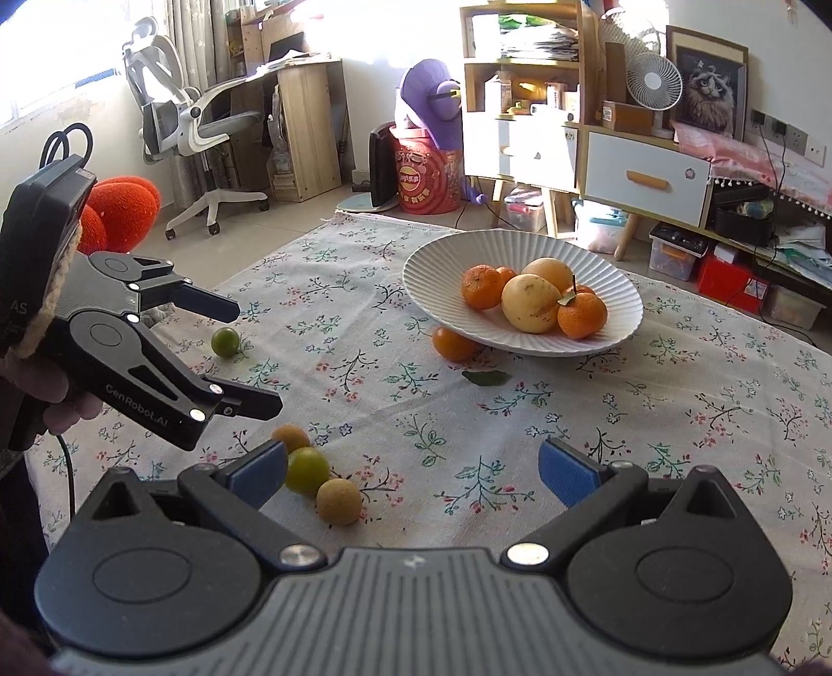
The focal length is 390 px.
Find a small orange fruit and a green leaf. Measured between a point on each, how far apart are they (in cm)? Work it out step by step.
Small orange fruit: pixel (483, 285), depth ≈ 31.3 cm
Green leaf: pixel (486, 378), depth ≈ 29.1 cm
Gap across the image ≈ 7.5 cm
Depth gap = 31.3 − 29.1 = 2.2 cm
Total distance = √(gap across the image² + depth gap²) = √(7.5² + 2.2²) = 7.8 cm
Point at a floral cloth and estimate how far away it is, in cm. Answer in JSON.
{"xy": [440, 454], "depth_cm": 24.3}
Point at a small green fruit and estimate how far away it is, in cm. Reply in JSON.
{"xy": [226, 339], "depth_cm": 32.4}
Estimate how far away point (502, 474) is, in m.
0.220
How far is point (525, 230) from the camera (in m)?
1.244
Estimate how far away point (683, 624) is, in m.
0.032
